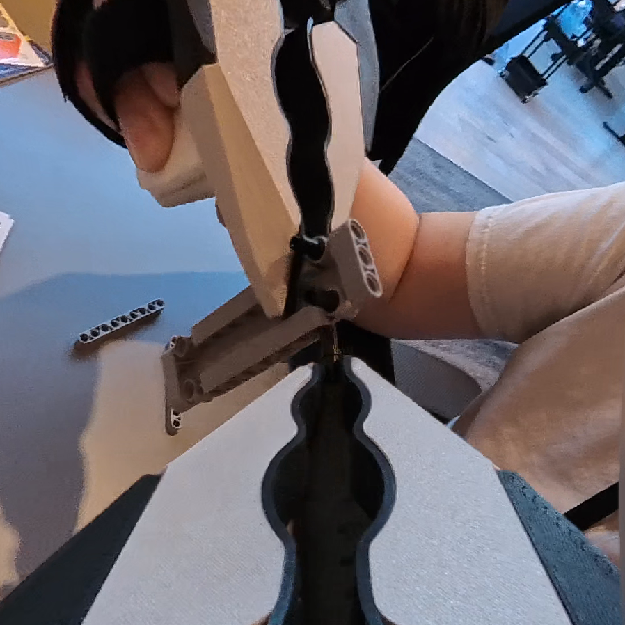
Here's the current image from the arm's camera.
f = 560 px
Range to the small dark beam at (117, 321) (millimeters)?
379 mm or so.
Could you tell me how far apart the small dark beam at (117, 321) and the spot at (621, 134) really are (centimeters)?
Straight line: 567 cm.
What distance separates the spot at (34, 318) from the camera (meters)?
Depth: 0.36 m.
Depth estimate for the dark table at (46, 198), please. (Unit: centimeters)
Estimated at 42 cm.
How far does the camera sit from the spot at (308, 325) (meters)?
I'd estimate 0.16 m.
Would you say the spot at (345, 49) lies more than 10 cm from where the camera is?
yes
